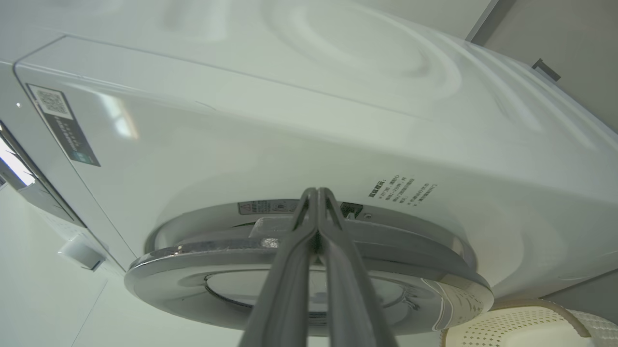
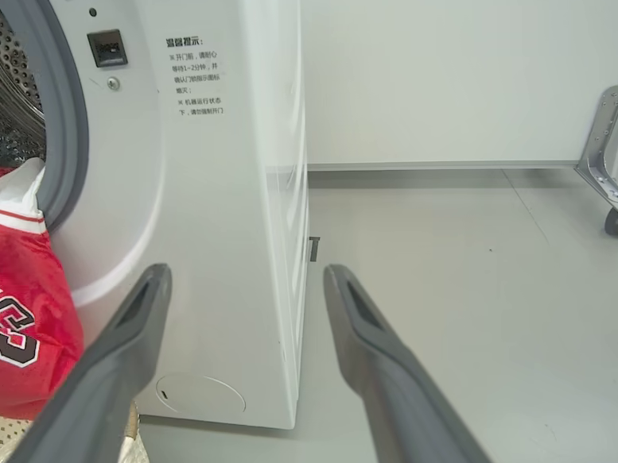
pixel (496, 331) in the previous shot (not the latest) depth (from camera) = 35 centimetres
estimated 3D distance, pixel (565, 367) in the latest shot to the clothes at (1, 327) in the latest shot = 66 centimetres
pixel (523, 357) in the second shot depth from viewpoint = 57 centimetres
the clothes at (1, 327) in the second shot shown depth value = 27 centimetres
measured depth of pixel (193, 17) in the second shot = 21 centimetres
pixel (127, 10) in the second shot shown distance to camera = 22 centimetres
